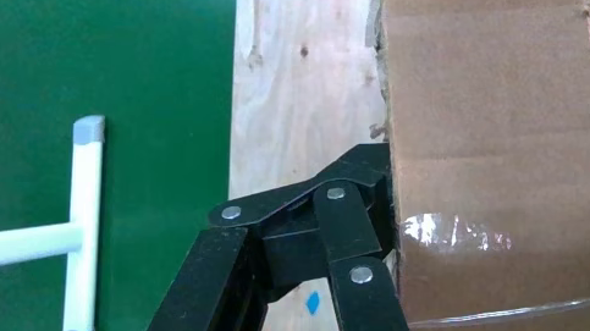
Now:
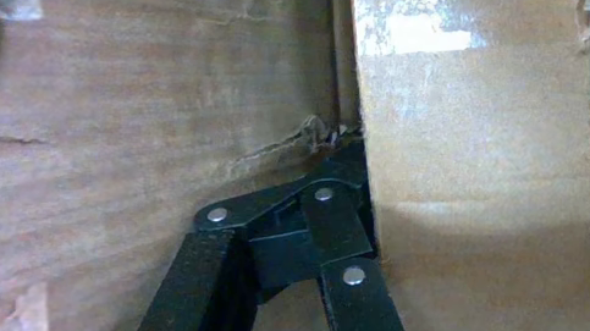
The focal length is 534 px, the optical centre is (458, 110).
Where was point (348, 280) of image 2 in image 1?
on the gripper
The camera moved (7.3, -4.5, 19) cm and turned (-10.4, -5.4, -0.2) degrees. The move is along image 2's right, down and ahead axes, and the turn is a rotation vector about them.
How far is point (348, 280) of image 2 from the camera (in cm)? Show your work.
Same point in image 1: it moves with the camera, so can't triangulate
Depth by eye ≈ 9.3 cm
